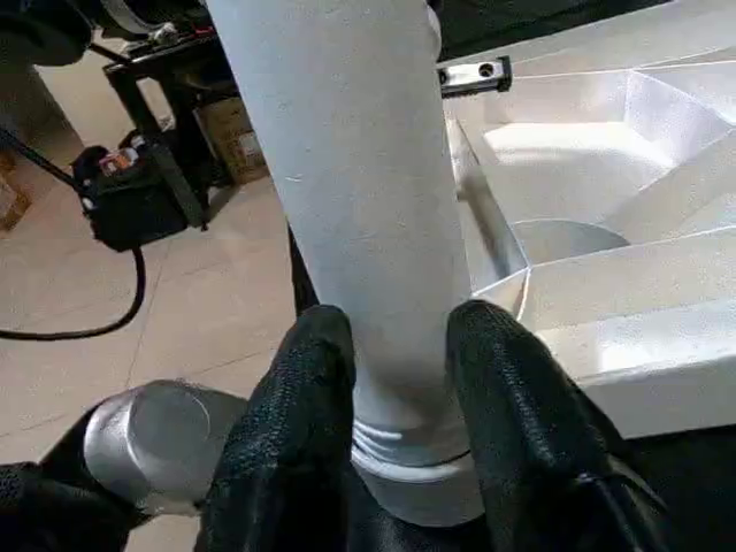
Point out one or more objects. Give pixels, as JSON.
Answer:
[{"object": "corner socket", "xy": [420, 489]}]

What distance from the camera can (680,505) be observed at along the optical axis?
17.2 centimetres
